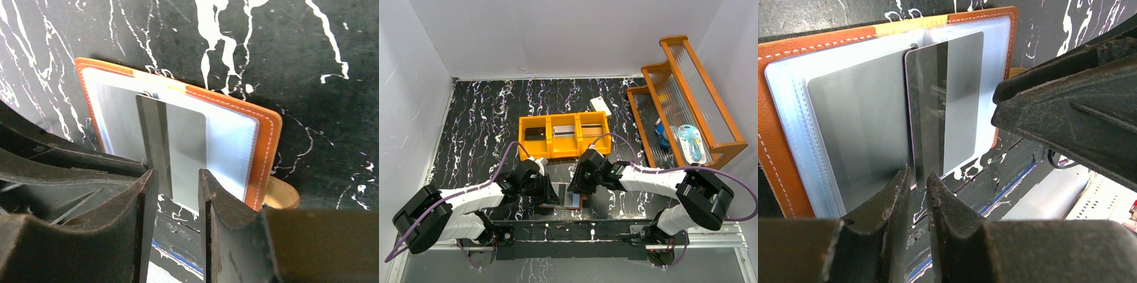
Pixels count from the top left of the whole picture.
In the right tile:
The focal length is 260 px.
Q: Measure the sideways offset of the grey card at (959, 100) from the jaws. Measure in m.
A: 0.025m to the right.
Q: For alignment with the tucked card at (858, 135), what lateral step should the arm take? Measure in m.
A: 0.026m to the left.
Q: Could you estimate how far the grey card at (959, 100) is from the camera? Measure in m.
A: 0.153m.
